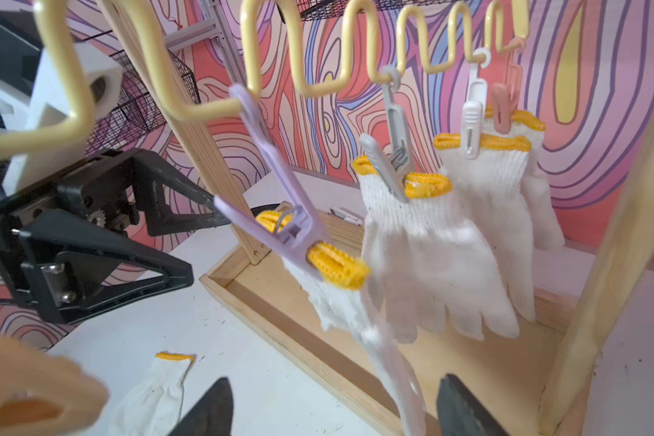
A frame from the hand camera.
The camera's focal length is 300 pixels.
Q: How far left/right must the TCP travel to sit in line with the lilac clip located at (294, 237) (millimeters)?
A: Left 21 millimeters.
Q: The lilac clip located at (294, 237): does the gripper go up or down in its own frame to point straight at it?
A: Up.
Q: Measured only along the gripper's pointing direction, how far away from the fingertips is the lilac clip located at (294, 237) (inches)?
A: 2.2 inches.
